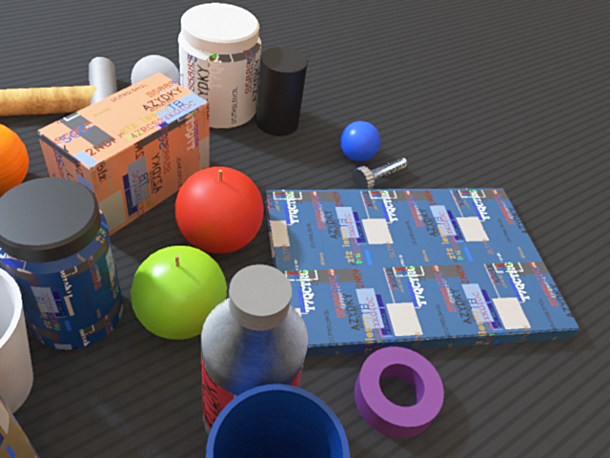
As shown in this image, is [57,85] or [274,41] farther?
[274,41]

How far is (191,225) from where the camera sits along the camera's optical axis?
0.416 meters

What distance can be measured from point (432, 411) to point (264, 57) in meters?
0.352

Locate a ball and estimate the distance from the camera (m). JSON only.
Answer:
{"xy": [360, 141], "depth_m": 0.529}

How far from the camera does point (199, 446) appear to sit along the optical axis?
348mm

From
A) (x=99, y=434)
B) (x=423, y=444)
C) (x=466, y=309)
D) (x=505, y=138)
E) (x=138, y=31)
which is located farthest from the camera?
(x=138, y=31)

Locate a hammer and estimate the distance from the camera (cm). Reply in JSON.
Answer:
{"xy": [62, 95], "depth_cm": 53.2}

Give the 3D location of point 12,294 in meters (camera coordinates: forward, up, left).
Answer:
(0.317, -0.038, 0.170)

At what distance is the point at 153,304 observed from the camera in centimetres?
35.7

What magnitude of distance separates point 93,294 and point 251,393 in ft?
0.459

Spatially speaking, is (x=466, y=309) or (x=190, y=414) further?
(x=466, y=309)

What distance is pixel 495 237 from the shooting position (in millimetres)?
489

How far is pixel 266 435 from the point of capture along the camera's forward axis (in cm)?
31.1

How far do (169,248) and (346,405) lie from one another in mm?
165

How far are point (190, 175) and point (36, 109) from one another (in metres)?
0.172

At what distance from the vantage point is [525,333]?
1.390 feet

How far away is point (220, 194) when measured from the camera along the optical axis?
0.412 metres

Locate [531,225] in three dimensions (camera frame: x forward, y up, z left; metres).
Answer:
(0.527, 0.003, -0.219)

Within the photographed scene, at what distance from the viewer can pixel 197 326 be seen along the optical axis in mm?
369
